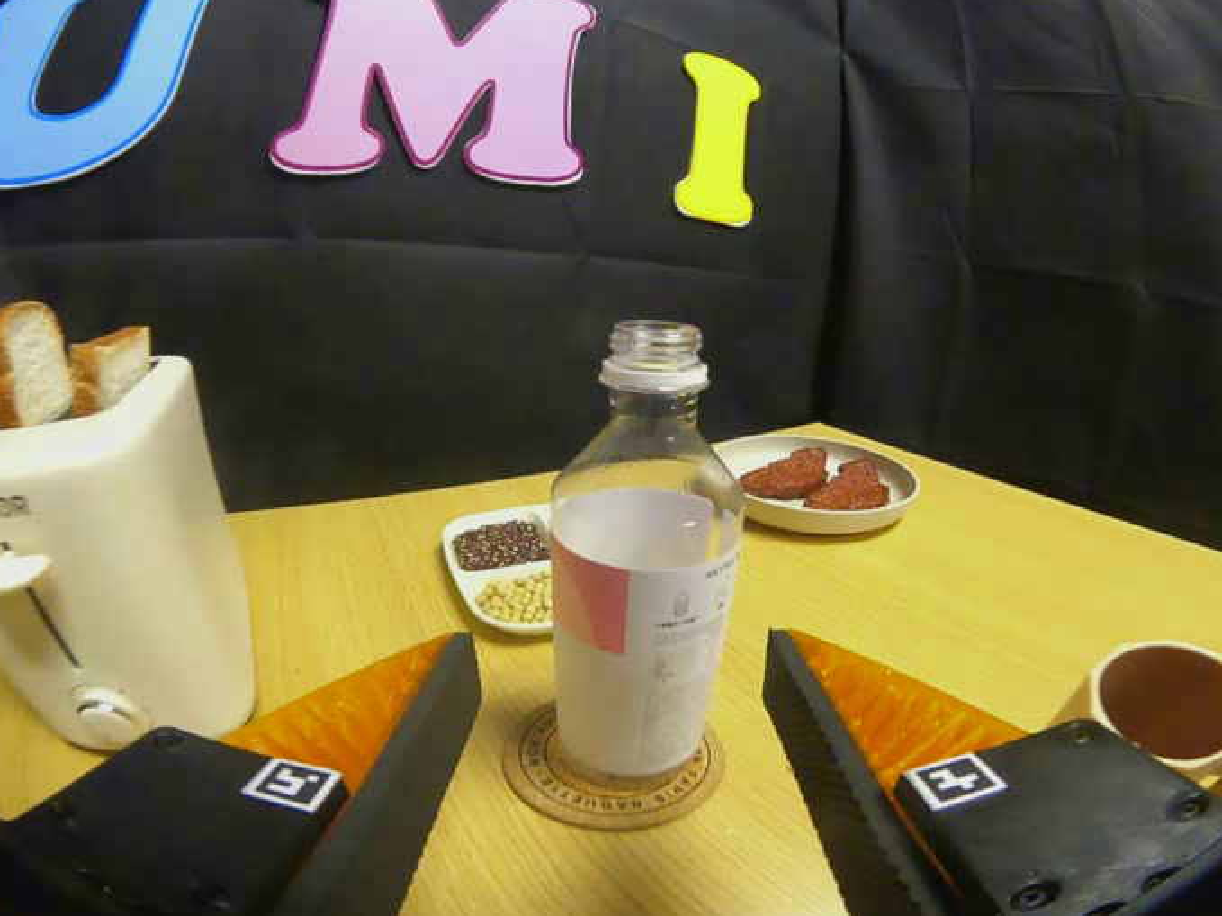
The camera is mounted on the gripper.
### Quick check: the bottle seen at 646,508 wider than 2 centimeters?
yes

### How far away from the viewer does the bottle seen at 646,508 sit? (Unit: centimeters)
approx. 15.4 centimeters

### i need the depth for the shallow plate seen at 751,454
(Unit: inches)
approx. 24.1 inches

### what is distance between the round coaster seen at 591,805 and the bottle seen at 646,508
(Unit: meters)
approx. 0.151 meters

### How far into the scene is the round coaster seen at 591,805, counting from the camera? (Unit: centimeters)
approx. 17.8 centimeters

